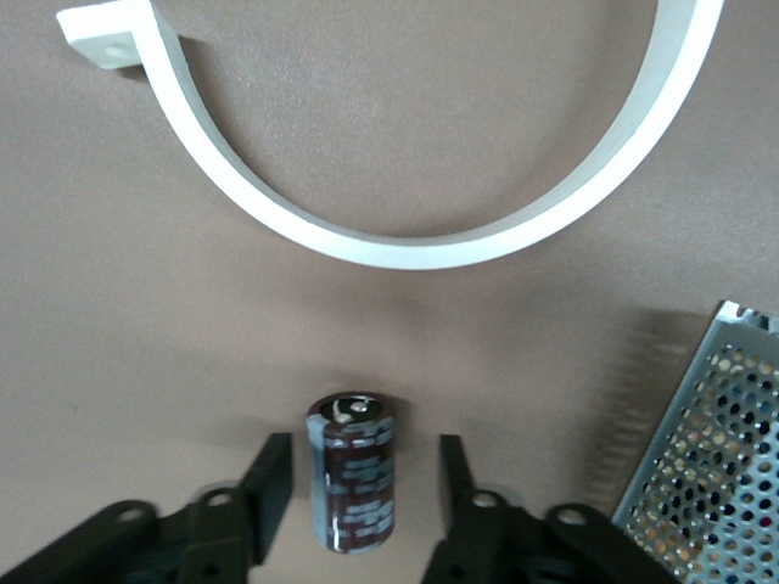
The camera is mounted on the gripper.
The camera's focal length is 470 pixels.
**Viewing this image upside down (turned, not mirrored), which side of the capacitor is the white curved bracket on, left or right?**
right

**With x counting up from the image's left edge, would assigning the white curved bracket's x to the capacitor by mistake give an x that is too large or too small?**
too small

